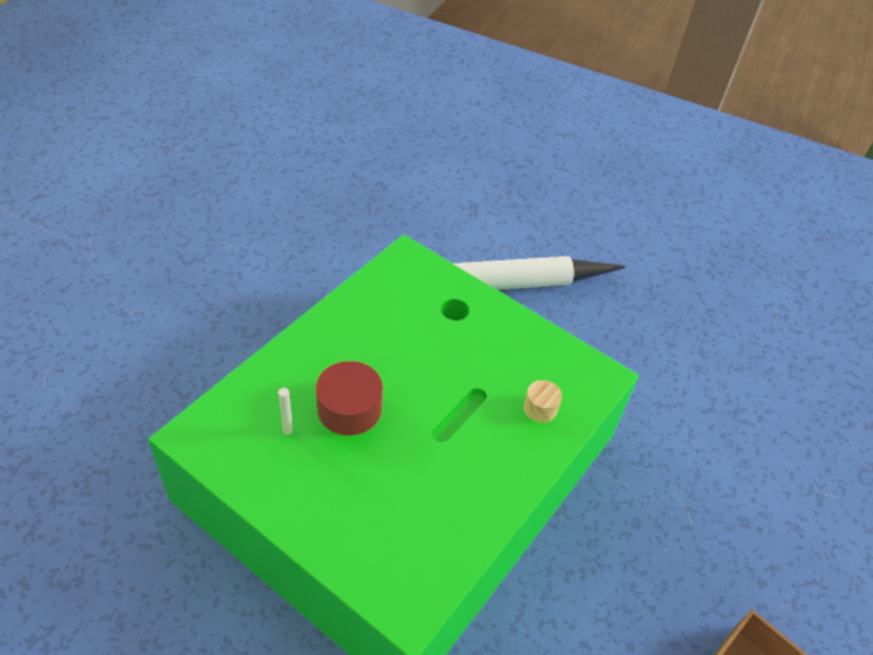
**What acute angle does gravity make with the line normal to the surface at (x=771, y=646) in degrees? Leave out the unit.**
90

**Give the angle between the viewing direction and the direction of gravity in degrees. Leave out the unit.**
41

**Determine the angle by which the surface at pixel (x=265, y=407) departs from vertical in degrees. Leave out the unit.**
90

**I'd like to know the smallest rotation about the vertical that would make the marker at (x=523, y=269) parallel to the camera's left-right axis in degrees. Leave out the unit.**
9

